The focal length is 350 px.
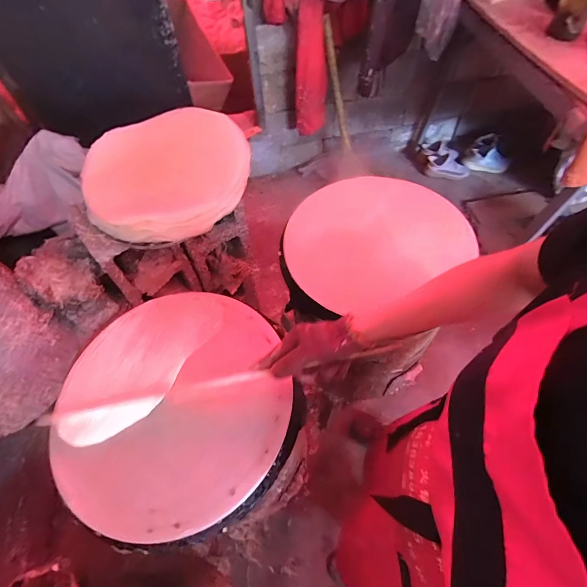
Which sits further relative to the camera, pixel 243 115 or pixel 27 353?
pixel 243 115

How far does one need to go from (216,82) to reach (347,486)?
6.386 ft

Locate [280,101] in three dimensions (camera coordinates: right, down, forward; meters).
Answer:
(-0.065, -0.926, 1.688)

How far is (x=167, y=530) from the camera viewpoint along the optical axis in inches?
17.90

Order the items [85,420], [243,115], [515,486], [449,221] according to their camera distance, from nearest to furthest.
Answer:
[515,486]
[85,420]
[449,221]
[243,115]

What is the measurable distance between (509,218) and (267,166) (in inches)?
51.02

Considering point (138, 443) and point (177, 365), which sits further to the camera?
point (177, 365)

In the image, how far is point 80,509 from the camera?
0.478m

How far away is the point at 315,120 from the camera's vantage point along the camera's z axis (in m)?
1.679

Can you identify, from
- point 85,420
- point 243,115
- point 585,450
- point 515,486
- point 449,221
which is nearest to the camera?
point 515,486

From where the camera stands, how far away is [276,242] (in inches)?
70.31

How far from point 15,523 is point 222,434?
0.958m

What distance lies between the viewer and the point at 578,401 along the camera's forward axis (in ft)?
1.181

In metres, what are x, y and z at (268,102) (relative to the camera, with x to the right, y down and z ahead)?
(-0.122, -0.917, 1.681)

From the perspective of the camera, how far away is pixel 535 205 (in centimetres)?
184.6

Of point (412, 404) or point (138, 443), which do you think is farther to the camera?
point (412, 404)

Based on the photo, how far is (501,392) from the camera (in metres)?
0.253

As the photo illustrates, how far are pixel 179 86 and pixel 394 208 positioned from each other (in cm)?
69.6

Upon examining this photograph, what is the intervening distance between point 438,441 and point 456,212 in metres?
0.540

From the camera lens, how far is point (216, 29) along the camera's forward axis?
200.1 centimetres

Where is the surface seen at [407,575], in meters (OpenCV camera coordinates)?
(0.136, 0.336, 0.416)

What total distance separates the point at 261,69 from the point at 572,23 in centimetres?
112.1

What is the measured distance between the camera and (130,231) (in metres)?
0.727
